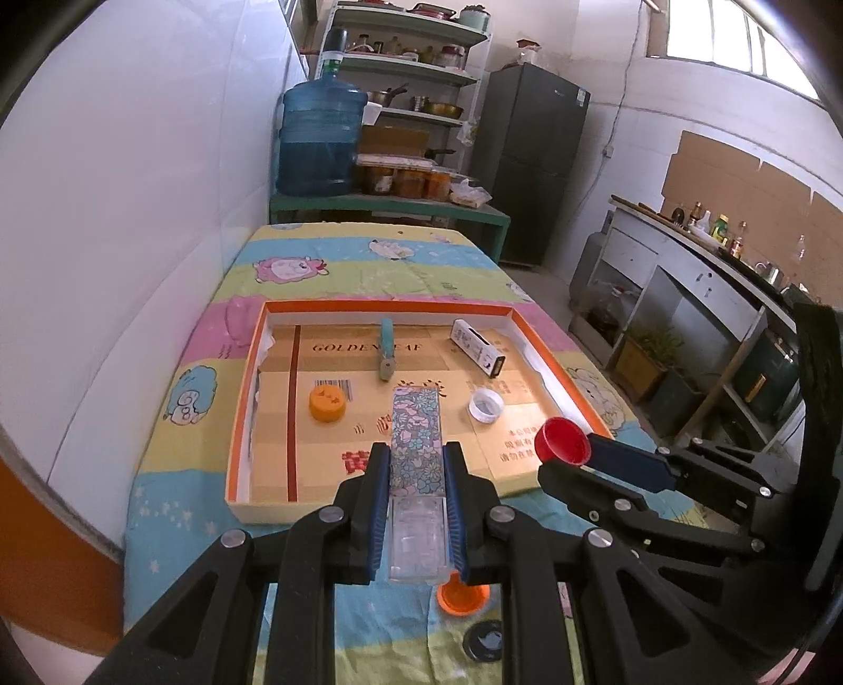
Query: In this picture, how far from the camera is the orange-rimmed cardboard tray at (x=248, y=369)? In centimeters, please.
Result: 23.9 centimeters.
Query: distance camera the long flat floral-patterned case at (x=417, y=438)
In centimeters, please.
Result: 12.0 centimeters.
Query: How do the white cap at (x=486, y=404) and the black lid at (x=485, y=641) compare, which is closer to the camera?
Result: The black lid.
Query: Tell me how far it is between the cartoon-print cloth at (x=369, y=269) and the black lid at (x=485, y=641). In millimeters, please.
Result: 488 millimeters.
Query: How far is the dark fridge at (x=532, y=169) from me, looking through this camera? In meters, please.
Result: 1.729 meters.
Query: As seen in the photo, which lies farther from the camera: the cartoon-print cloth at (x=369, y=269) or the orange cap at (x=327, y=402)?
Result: The cartoon-print cloth.
